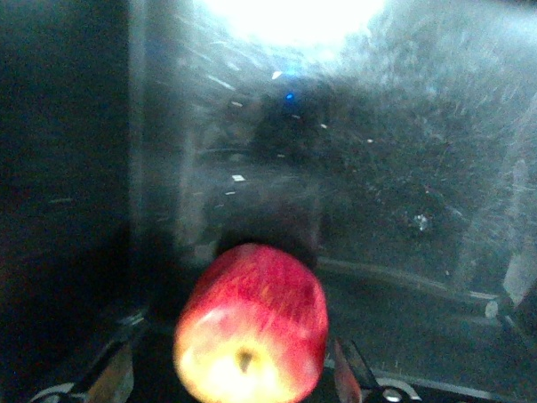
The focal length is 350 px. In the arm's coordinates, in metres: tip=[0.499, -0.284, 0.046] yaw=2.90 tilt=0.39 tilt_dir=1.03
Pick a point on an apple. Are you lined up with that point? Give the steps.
Apple: pixel (252, 331)
Where the gripper would land: (235, 347)
Gap right in the image ≈ 0.011 m
Gap up in the image ≈ 0.027 m
Image right, in the arm's axes = (cos(yaw), sin(yaw)) = (cos(2.90), sin(2.90)) = (-0.971, 0.239)
Image up, in the arm's axes = (-sin(yaw), cos(yaw)) = (-0.239, -0.971)
Move = gap right × image right + gap up × image up = 0.011 × (-0.971, 0.239) + 0.027 × (-0.239, -0.971) = (-0.017, -0.024) m
Target = tip + move = (0.499, -0.284) + (-0.017, -0.024) = (0.482, -0.308) m
Length of the move = √((-0.017)² + (-0.024)²) = 0.029 m
Lined up (within 0.02 m)? 0.029 ≥ 0.02, so no
